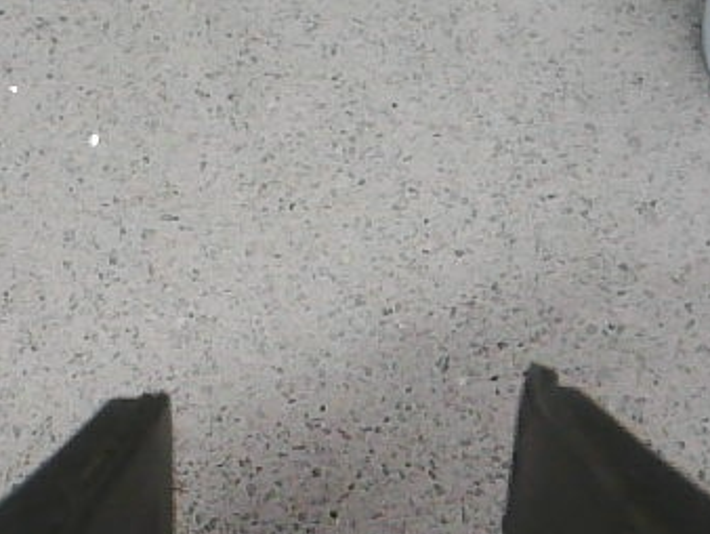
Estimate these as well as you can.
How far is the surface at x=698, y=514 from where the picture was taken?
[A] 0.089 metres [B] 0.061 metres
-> A
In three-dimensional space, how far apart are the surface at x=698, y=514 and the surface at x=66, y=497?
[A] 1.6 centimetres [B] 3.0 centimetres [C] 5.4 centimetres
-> C
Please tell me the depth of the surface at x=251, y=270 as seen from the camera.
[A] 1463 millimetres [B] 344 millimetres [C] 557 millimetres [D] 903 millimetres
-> B
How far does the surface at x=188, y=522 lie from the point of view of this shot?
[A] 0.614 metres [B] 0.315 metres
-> B
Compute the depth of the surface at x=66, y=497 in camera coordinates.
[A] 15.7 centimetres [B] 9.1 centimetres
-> B
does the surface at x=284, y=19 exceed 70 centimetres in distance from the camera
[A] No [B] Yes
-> A
